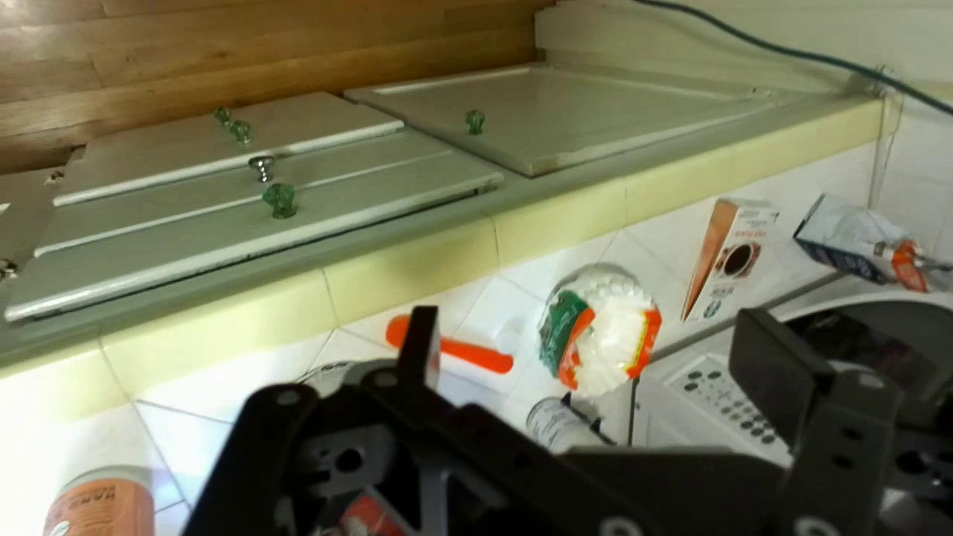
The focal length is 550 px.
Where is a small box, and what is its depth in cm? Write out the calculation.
Location: (742, 220)
Endpoints: (710, 317), (750, 200)
Span in the image = √((750 - 710)² + (317 - 200)²) = 124 px
Actual span ≈ 15.9 cm
Depth = focal length × actual span / span in the image = 550 × 15.9 / 124 = 70.5 cm
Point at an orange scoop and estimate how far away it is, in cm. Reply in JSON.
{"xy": [474, 354], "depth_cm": 53.2}
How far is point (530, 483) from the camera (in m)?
0.079
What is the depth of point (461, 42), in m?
1.313
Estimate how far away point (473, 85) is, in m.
1.157
